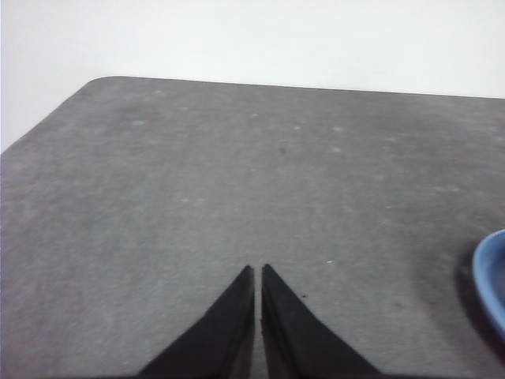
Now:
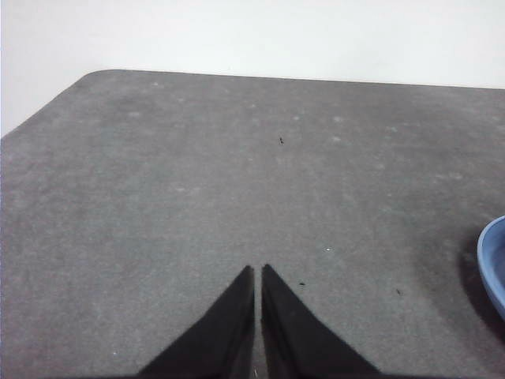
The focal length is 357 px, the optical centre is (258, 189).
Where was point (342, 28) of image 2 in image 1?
[342, 39]
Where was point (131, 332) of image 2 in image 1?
[140, 343]
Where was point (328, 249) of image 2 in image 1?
[329, 261]
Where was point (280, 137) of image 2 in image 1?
[281, 147]
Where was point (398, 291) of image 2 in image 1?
[397, 304]
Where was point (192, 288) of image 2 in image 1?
[198, 300]
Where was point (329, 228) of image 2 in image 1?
[330, 240]
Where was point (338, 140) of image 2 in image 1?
[339, 150]
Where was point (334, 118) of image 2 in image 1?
[334, 128]
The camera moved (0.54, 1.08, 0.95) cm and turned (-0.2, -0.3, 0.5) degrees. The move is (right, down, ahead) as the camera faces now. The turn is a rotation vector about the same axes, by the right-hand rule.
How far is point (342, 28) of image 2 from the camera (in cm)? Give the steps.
Same point in image 1: (342, 39)
Lens distortion: small
Without the rotation = (342, 39) rotated by (0.2, 0.3, -0.5) degrees = (343, 37)
Parallax in y = 37 − 28 = 9 px, too small to triangulate
Depth ≈ 66.4 cm
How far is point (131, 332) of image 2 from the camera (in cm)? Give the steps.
Same point in image 1: (140, 343)
Lens distortion: small
Without the rotation = (140, 343) rotated by (0.2, 0.3, -0.5) degrees = (144, 342)
Parallax in x = 144 − 131 = 13 px
Pixels from centre = 144 − 258 = -114 px
Depth = (focal length × move right − pixels from centre × move ahead) / parallax = (357 × 0.54 − (-114) × 0.95) / 13 = (192.78 − (-108.3)) / 13 = 301.08 / 13 = 23.2 cm
